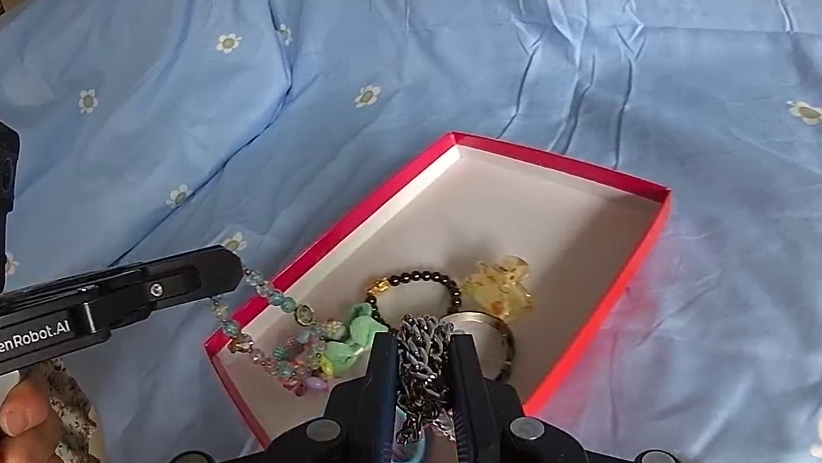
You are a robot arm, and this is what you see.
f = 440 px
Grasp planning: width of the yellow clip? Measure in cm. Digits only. 4.3
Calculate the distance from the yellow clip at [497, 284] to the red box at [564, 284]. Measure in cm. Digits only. 4.6
